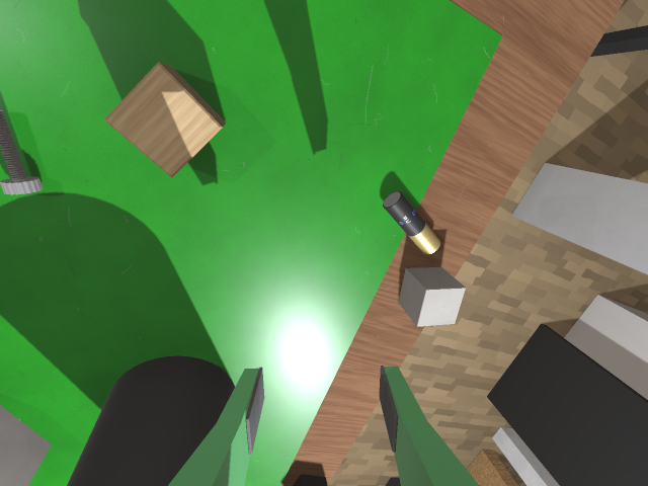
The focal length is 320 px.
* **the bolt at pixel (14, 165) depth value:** 148mm
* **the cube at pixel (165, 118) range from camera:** 134mm
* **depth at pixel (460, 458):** 2060mm
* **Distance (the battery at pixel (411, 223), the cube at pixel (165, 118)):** 148mm
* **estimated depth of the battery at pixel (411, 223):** 204mm
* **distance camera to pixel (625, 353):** 1530mm
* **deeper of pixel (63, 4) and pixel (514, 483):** pixel (514, 483)
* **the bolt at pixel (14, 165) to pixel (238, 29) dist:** 124mm
